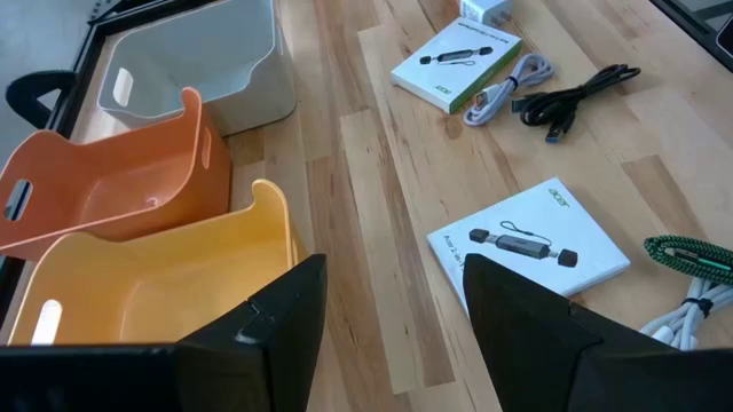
The yellow bin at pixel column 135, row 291 is positioned to the gripper's left.
For the jaws to point directly at the yellow bin, the camera frame direction is down.
The yellow bin has a depth from the camera of 34 cm.
